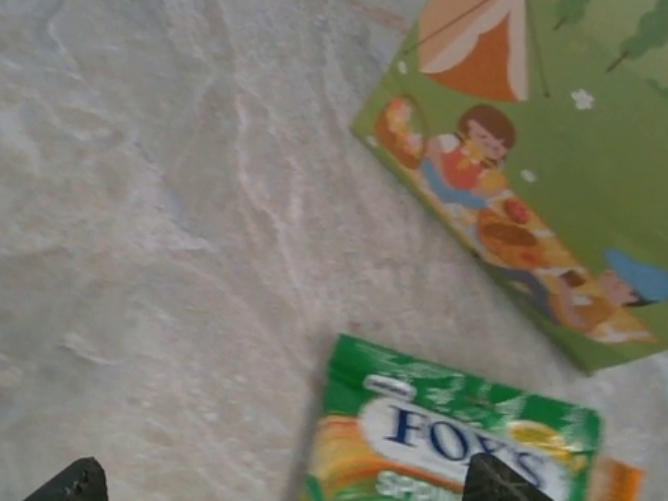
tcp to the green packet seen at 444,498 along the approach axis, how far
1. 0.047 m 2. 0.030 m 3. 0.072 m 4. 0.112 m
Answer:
4. 0.112 m
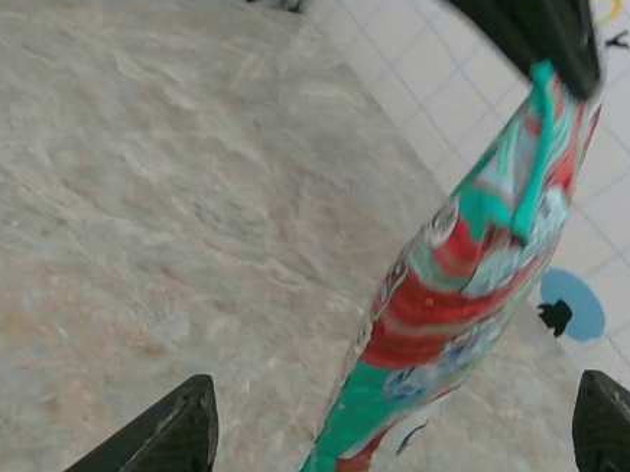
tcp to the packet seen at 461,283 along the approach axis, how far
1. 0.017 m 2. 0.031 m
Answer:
2. 0.031 m
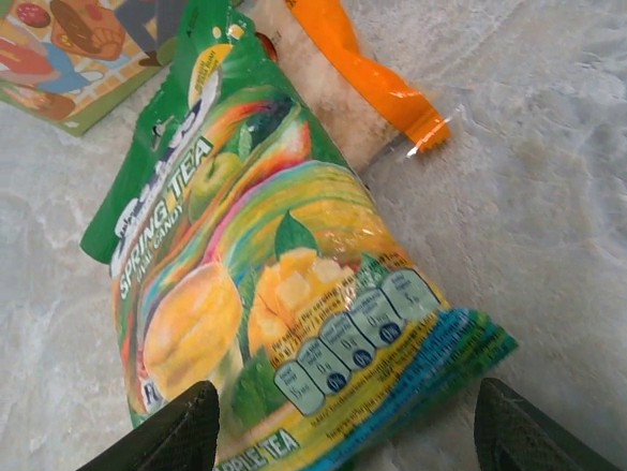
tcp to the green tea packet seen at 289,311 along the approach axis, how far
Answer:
0.008 m
